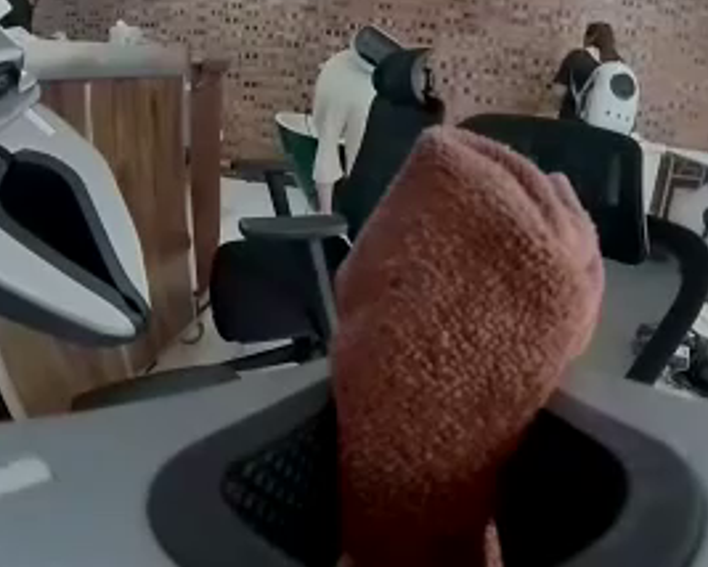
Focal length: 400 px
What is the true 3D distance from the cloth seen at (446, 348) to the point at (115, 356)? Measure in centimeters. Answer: 125.8cm or so.
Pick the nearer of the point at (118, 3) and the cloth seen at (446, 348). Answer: The cloth seen at (446, 348), by the look of it.
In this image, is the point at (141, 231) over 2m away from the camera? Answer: No
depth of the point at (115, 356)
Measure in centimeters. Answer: It's roughly 111.1cm from the lens.
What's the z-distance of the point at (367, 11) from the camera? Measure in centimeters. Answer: Maybe 259.5cm.
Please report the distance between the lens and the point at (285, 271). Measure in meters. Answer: About 1.249m.
